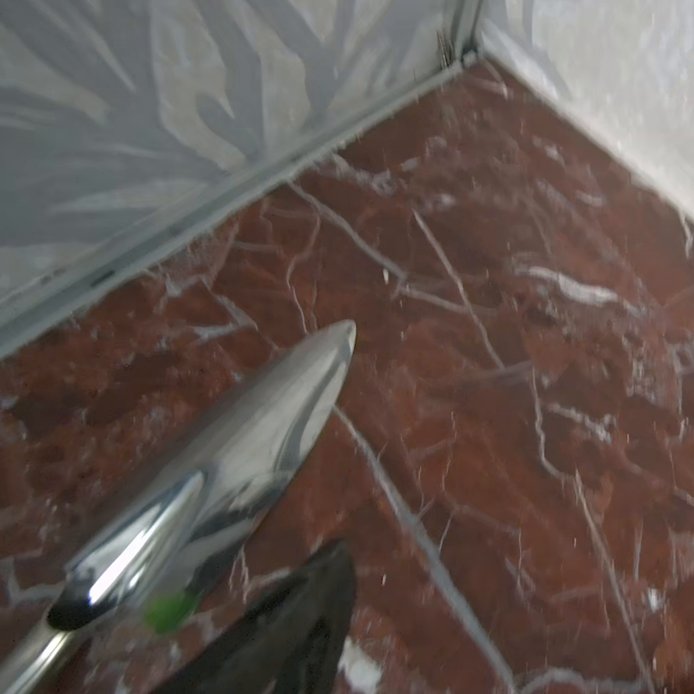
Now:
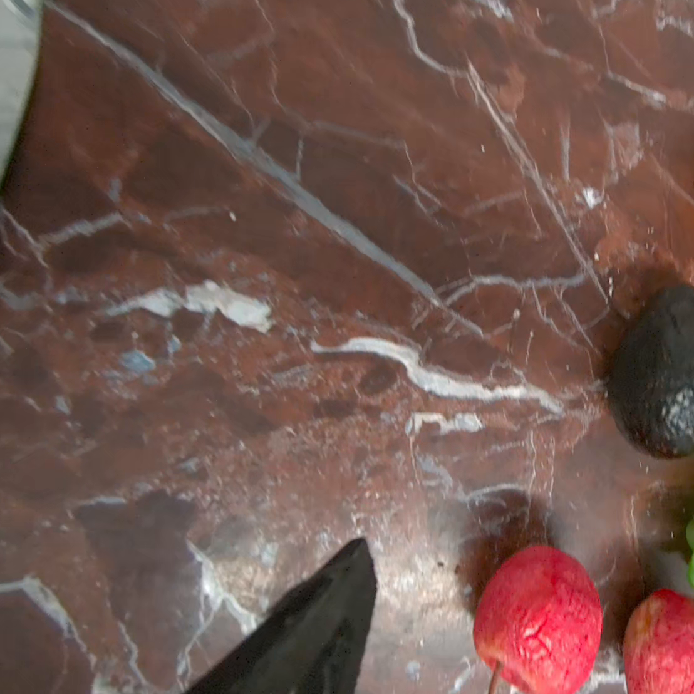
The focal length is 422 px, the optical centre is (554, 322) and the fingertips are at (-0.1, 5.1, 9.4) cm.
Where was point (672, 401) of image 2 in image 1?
out of view
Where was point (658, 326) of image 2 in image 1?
out of view
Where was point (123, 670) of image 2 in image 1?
out of view
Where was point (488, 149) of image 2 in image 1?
[578, 543]
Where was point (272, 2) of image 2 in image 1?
[461, 418]
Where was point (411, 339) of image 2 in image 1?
out of view
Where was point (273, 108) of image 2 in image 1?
[439, 492]
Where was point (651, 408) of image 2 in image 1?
out of view
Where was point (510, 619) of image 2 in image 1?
out of view
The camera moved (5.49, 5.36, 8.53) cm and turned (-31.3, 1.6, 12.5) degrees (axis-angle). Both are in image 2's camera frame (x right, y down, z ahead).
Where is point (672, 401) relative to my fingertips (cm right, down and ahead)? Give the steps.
Match in image 1: out of view, so can't triangulate
Depth by eye ≈ 19.6 cm
Right of the camera ≈ 5.5 cm
Down from the camera ≈ 3.4 cm
Offset = (right, down, depth) - fingertips = (5.5, 3.4, 19.6) - (-0.1, 5.1, 9.4) = (5.6, -1.7, 10.2) cm
If I closed now, would that point be between the fingertips? no
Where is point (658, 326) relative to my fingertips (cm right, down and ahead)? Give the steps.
Match in image 1: out of view, so can't triangulate
Depth by eye ≈ 21.1 cm
Right of the camera = (x - centre x) · depth / focal length = (658 - 554) · 21.1 / 422 = 5.2 cm
Down from the camera = (y - centre y) · depth / focal length = (326 - 322) · 21.1 / 422 = 0.2 cm
Offset = (right, down, depth) - fingertips = (5.2, 0.2, 21.1) - (-0.1, 5.1, 9.4) = (5.3, -4.9, 11.7) cm
If I closed now, would that point be between the fingertips? no
